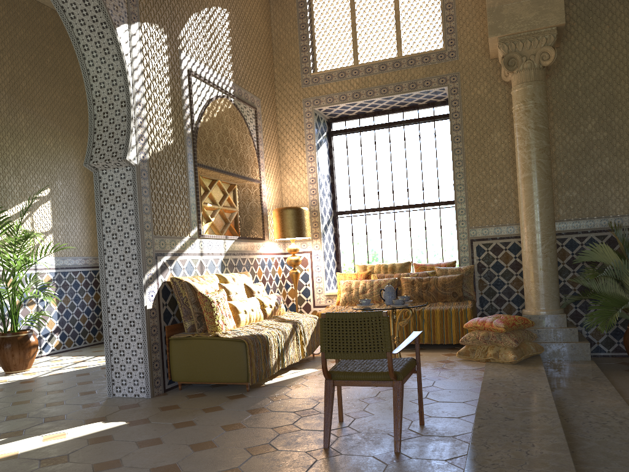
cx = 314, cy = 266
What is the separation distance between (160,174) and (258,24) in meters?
5.21

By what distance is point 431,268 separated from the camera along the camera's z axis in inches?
421

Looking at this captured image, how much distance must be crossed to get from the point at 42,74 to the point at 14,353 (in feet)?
21.2

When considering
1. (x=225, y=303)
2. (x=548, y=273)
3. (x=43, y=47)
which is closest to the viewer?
(x=225, y=303)

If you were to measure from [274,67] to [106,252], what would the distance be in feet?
21.1

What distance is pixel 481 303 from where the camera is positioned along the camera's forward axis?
10.6 m

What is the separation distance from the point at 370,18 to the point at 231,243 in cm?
579

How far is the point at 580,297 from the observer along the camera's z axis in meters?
9.99

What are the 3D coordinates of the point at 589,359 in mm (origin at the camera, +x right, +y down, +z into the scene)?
(4448, 1511, 8802)

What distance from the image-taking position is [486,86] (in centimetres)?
1045

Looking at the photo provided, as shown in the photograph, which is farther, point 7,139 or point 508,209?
point 7,139

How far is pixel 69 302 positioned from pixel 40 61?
5497 millimetres

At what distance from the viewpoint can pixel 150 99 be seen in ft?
25.1

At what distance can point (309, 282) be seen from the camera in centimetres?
1177

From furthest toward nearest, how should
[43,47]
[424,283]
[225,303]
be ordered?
[43,47] → [424,283] → [225,303]

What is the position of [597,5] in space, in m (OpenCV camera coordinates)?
(5.10, -4.69, 9.78)

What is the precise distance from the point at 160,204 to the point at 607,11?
853 cm

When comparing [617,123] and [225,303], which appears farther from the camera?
[617,123]

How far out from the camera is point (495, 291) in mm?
10487

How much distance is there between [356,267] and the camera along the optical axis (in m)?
11.2

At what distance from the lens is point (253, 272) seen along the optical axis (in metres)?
10.4

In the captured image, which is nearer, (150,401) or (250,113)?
(150,401)

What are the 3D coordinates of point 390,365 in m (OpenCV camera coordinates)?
(0.66, 0.86, 4.69)
